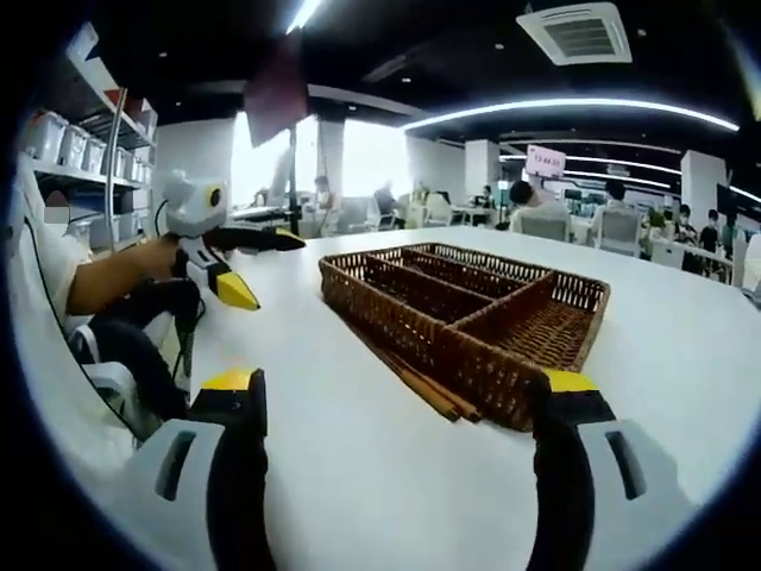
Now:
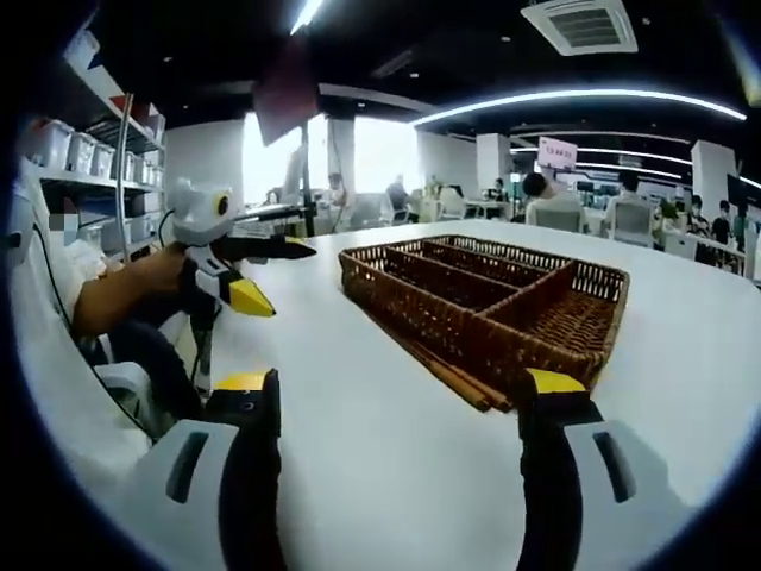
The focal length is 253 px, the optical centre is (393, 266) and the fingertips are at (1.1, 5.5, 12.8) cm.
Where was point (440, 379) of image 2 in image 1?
[411, 388]
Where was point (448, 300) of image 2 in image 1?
[421, 311]
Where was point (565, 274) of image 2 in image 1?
[544, 285]
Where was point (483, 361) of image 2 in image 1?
[455, 371]
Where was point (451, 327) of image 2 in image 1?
[424, 337]
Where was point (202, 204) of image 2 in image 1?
[195, 196]
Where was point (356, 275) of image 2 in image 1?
[335, 282]
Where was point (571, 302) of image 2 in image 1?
[549, 313]
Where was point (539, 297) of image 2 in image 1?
[513, 309]
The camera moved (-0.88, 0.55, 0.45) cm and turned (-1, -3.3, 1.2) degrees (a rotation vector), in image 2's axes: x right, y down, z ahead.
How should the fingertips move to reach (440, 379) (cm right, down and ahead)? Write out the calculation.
Same point in image 1: (411, 388)
Lens distortion: too large to triangulate
Estimated depth ≈ 17.9 cm
Right of the camera ≈ 3.6 cm
Down from the camera ≈ 8.8 cm
From the fingertips = (right, down, depth) - fingertips = (3.6, 8.8, 17.9) - (1.1, 5.5, 12.8) = (2.5, 3.3, 5.1) cm
Between the fingers? no
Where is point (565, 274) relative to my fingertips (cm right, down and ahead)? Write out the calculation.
Same point in image 1: (544, 285)
Lens distortion: too large to triangulate
Estimated depth ≈ 27.7 cm
Right of the camera ≈ 22.6 cm
Down from the camera ≈ 1.1 cm
From the fingertips = (right, down, depth) - fingertips = (22.6, 1.1, 27.7) - (1.1, 5.5, 12.8) = (21.5, -4.4, 14.9) cm
Between the fingers? no
